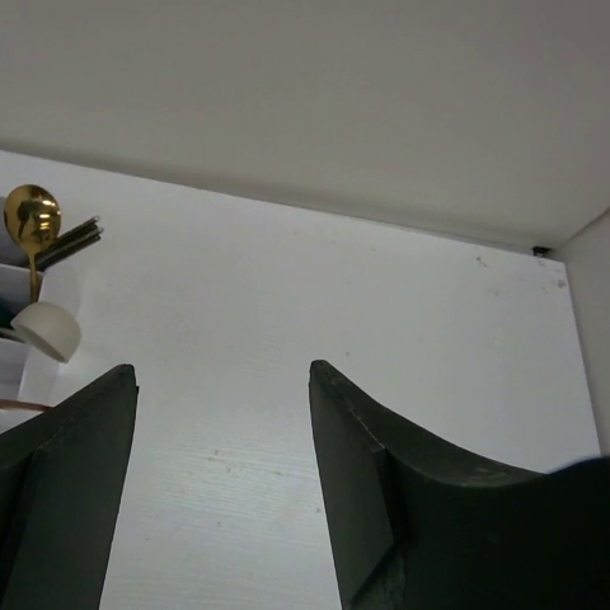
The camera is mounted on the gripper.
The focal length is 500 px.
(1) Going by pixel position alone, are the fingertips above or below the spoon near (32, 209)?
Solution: below
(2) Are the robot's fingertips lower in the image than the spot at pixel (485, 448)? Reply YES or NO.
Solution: NO
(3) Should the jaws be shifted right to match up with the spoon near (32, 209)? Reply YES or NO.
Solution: NO
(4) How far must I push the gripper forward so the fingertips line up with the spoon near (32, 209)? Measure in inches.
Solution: 7.5 in
